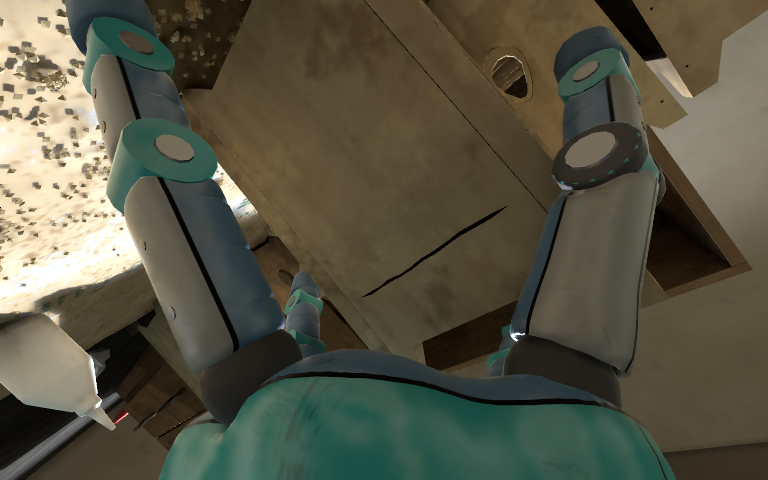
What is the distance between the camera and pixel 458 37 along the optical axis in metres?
0.193

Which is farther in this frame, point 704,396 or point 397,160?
point 704,396

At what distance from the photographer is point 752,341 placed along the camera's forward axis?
139.7 centimetres

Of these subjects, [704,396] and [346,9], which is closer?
[346,9]

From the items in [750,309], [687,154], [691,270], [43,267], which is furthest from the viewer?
[750,309]

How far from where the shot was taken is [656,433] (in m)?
1.782

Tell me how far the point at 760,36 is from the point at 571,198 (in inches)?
67.72

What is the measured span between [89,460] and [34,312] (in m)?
1.718

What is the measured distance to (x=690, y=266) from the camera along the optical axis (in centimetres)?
56.4

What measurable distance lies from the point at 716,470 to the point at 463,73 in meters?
2.703

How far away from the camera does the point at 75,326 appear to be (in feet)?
0.803

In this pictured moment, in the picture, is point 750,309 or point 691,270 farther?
point 750,309

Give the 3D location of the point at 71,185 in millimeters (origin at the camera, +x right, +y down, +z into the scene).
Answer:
(-129, -23, 122)

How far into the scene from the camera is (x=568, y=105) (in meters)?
0.070

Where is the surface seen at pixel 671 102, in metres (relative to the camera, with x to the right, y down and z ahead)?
(0.162, -0.078, 0.166)

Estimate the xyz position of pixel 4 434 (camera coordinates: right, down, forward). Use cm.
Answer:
(-52.3, 26.8, 40.5)

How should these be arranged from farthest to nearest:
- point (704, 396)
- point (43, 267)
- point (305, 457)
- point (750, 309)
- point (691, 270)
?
point (704, 396)
point (750, 309)
point (691, 270)
point (43, 267)
point (305, 457)

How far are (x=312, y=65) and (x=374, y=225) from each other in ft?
0.192

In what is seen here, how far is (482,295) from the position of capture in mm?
107

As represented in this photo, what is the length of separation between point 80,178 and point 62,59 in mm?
58

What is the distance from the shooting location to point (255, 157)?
0.123 meters

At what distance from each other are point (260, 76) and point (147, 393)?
3.059 feet

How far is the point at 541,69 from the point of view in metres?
0.183
